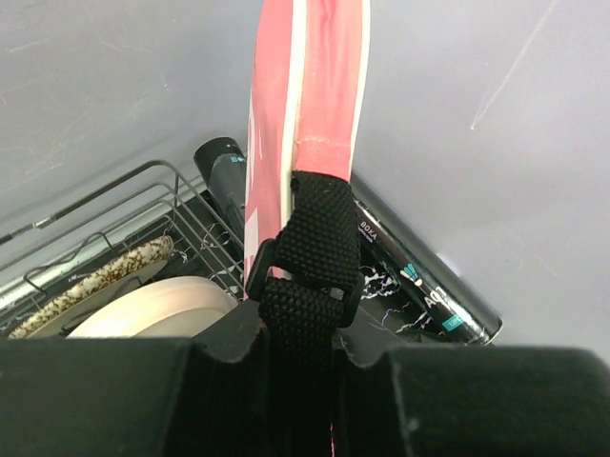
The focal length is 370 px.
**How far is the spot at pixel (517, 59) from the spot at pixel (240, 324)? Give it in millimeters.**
332 mm

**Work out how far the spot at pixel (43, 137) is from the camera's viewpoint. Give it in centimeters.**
34.4 cm

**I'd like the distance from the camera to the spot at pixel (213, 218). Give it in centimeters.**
51.8 cm

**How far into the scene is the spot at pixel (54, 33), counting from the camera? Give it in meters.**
0.282 m

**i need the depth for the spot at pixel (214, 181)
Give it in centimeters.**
48.6 cm

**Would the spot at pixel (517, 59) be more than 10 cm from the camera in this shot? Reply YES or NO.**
YES

